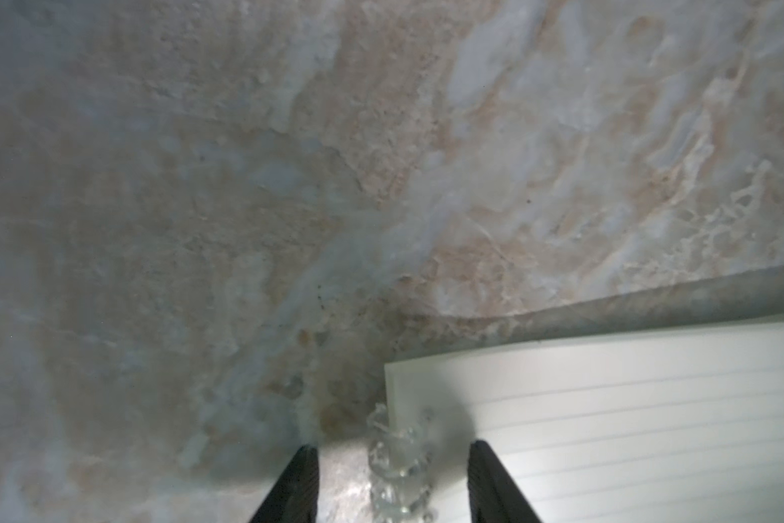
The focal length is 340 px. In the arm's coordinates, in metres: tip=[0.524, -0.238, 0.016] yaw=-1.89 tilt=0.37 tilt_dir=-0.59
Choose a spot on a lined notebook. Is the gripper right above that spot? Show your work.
Lined notebook: at (670, 441)
Going straight down, the gripper lands at: (391, 445)
Gap right in the image ~ 0.090 m
Gap up in the image ~ -0.006 m
Image right, in the arm's axes = (cos(yaw), sin(yaw)) = (cos(-1.89), sin(-1.89)) = (-0.314, -0.949)
Image up, in the arm's axes = (-sin(yaw), cos(yaw)) = (0.949, -0.314)
Move = gap right * image right + gap up * image up = 0.090 * (-0.314, -0.949) + (-0.006) * (0.949, -0.314) = (-0.034, -0.084) m
Target = tip + move = (0.524, -0.238) + (-0.034, -0.084) = (0.490, -0.322) m
Length of the move = sqrt((-0.034)**2 + (-0.084)**2) = 0.091 m
Lined up (within 0.02 m)? 0.091 >= 0.02, so no
